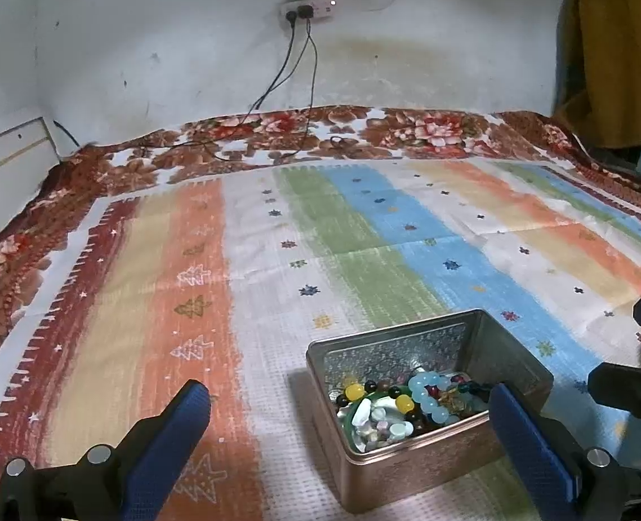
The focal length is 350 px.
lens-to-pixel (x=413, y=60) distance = 111.1cm
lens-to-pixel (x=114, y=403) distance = 24.2cm
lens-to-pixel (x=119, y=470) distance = 6.0cm
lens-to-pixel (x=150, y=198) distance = 68.7cm
